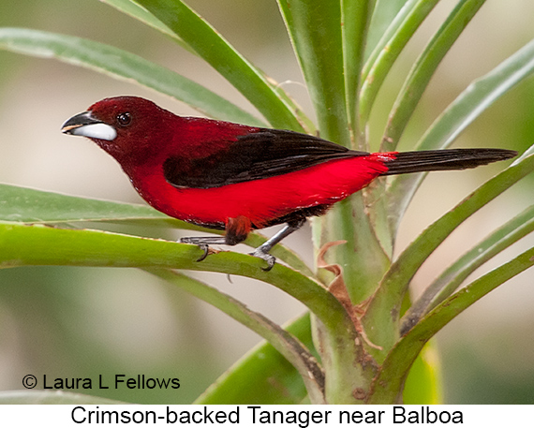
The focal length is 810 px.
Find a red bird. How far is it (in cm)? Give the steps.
Location: (242, 168)
Edge pixels: (62, 130), (511, 156)
Span in the image = √((511 - 62)² + (156 - 130)²) = 450 px
True span ≈ 16.8 cm
Depth = focal length × true span / span in the image = 810 × 16.8 / 450 = 30.2 cm
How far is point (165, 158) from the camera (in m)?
0.31
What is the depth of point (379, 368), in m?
0.30
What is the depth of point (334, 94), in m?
0.29
